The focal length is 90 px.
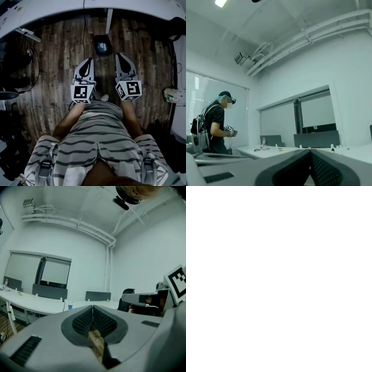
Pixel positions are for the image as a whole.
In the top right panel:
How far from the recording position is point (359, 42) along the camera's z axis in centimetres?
106.9

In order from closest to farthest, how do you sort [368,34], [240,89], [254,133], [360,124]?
[360,124] → [368,34] → [254,133] → [240,89]

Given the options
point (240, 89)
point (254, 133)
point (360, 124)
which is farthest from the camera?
point (240, 89)

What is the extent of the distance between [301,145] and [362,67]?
5.399 ft

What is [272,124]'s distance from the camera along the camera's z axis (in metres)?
2.17

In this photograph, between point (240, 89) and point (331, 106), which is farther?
point (240, 89)

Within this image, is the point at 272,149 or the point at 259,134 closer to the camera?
the point at 272,149

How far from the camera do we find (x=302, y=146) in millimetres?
1226

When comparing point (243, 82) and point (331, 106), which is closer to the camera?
point (331, 106)

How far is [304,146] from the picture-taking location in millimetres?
1196

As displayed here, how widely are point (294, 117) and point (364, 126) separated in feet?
4.22

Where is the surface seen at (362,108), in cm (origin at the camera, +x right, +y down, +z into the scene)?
(109.6, 17.5, 80.2)

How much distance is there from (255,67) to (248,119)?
1.39 metres

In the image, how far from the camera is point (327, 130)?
121.4cm

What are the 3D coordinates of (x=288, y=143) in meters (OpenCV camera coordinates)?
(0.137, 1.071, 1.675)

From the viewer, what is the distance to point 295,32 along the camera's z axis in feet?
6.80

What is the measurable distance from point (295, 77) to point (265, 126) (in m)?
1.51

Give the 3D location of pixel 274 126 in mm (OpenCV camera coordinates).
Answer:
(-142, 802, 2109)

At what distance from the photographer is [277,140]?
1665 mm

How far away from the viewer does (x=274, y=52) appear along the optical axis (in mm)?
1998

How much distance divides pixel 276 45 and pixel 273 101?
1.58 meters

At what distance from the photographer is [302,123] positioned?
161.9 cm

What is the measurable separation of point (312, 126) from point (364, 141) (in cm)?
94.0
